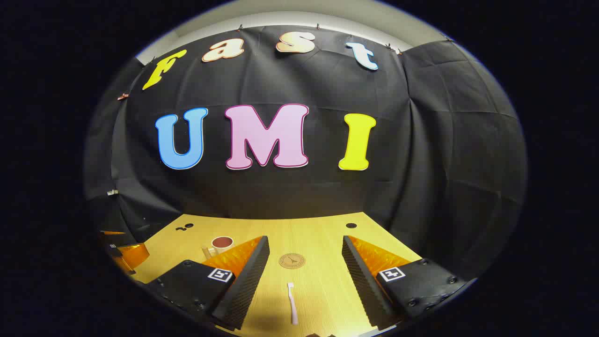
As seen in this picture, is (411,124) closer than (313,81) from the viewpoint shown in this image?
No

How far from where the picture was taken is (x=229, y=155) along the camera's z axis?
0.587 meters

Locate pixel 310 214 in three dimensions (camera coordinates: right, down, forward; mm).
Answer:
(48, 235, 726)

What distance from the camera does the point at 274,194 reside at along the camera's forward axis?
672 millimetres

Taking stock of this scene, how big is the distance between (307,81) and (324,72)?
0.341 feet

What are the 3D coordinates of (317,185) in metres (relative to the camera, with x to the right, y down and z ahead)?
(0.076, 0.065, 0.683)

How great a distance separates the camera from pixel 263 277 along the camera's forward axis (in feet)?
1.074

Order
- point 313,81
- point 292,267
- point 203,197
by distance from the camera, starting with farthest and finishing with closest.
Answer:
point 203,197 → point 313,81 → point 292,267

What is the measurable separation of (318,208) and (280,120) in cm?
49.3

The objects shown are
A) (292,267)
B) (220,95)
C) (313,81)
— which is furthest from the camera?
(313,81)

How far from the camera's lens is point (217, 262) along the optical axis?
8.4 cm

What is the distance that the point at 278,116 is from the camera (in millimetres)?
573

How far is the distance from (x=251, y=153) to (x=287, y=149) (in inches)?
5.91

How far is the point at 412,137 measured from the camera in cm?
65.5

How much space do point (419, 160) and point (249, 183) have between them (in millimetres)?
871

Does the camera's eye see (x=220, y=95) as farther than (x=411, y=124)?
No

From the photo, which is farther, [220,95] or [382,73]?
[382,73]

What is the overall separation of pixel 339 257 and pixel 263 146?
55.6 centimetres

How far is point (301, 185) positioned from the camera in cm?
67.4

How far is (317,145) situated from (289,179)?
209mm

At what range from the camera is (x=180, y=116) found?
0.484 m

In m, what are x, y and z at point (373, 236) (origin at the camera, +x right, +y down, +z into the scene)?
(0.299, 0.298, 0.515)

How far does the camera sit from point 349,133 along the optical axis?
0.636 metres
